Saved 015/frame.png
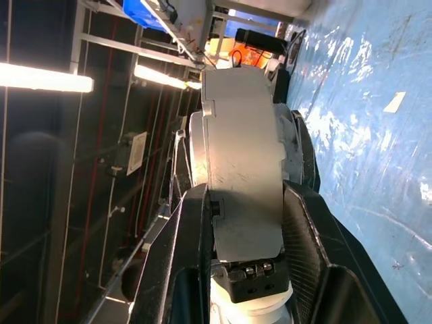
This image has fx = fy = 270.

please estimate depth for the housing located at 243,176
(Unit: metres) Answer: 0.089
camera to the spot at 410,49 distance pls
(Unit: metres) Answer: 0.284
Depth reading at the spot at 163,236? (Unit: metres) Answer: 0.071
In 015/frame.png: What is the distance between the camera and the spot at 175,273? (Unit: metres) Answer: 0.060
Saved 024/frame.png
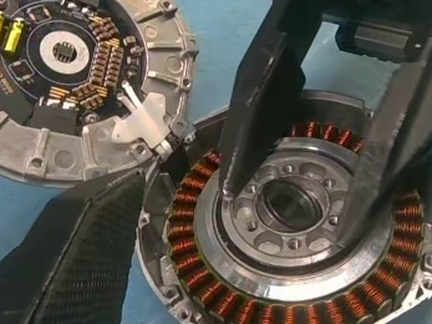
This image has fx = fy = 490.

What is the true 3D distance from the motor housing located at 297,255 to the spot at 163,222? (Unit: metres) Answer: 0.044
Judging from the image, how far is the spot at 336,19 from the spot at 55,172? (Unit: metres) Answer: 0.102
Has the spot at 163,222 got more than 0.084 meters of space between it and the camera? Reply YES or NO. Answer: YES
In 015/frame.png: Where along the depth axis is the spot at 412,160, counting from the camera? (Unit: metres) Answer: 0.244
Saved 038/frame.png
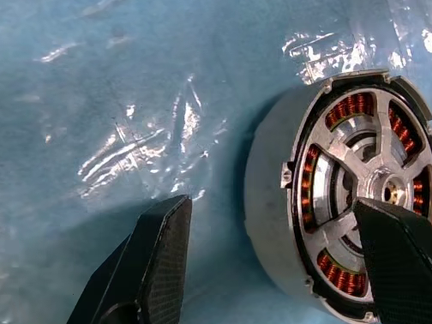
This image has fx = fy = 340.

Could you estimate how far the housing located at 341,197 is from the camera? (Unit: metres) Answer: 0.113
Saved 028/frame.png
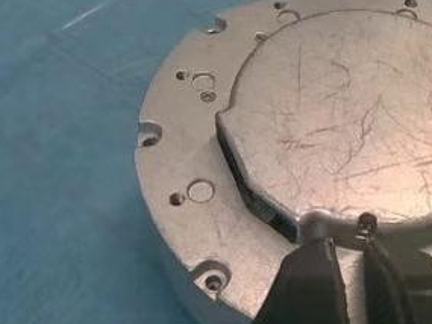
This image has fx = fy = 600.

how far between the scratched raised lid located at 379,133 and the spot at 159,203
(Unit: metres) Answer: 0.045
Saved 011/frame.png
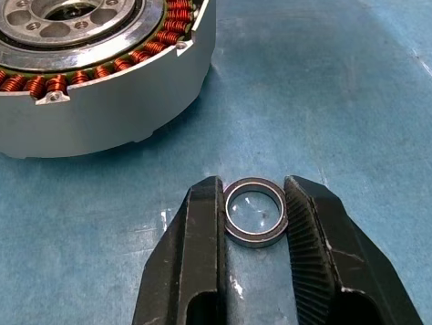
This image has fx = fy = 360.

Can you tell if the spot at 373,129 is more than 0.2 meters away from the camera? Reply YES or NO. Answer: NO
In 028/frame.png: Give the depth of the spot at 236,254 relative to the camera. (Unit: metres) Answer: 0.109
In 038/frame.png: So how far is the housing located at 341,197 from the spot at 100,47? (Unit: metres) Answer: 0.090
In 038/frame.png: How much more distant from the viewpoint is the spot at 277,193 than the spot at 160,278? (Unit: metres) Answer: 0.034
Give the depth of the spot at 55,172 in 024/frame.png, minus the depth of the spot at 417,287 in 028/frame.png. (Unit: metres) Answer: 0.069
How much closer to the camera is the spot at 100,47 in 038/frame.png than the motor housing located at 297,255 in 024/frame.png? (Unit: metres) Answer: 0.032
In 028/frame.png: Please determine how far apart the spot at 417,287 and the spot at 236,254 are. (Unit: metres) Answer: 0.040
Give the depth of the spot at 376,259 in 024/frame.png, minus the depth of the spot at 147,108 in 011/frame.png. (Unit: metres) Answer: 0.035
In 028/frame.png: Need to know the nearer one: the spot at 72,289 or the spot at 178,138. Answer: spot at 178,138
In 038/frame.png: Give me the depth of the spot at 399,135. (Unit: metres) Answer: 0.134
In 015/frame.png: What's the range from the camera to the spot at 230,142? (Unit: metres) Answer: 0.091
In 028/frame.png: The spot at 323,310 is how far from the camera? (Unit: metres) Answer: 0.071
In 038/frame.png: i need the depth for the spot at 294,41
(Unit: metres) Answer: 0.145
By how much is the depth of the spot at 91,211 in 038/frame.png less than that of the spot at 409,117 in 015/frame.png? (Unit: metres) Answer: 0.159
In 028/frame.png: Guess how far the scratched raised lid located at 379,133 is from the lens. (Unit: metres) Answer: 0.117
